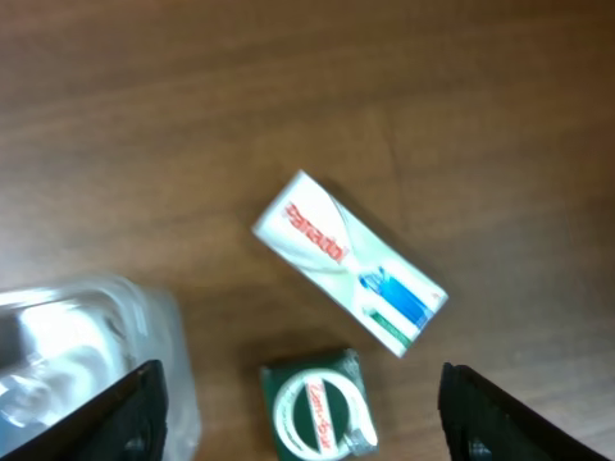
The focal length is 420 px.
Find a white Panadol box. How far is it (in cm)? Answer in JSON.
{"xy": [308, 228], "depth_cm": 25.8}
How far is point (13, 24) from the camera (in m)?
0.28
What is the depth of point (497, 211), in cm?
29.5
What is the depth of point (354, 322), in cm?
28.3
